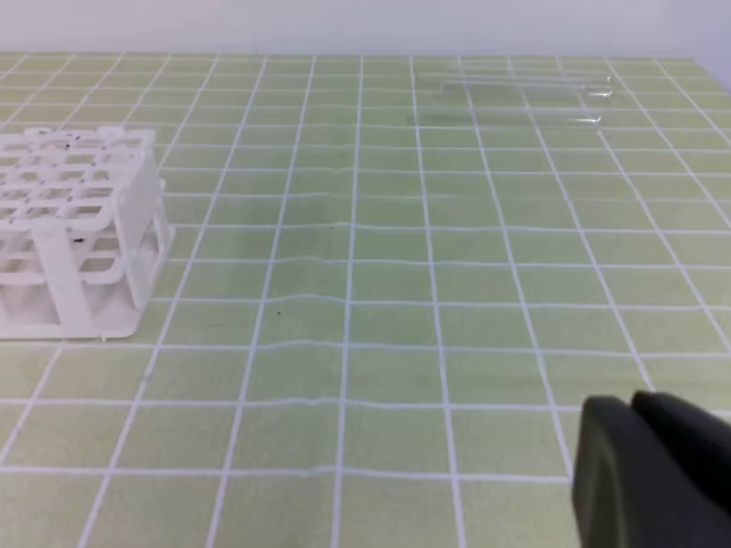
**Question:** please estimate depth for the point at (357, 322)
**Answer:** 37.7 cm

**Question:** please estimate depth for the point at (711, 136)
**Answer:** 57.3 cm

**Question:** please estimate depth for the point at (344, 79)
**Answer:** 67.7 cm

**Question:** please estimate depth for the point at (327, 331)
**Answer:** 37.1 cm

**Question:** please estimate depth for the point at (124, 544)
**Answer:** 26.6 cm

